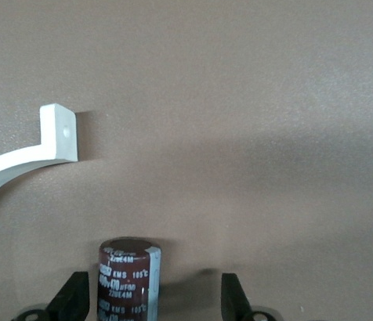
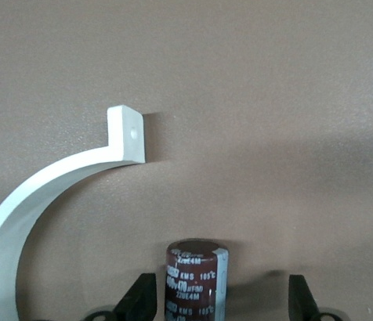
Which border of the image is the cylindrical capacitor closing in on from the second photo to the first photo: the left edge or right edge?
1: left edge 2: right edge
1
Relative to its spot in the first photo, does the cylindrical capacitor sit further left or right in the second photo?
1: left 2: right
2
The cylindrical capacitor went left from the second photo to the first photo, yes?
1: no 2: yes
2
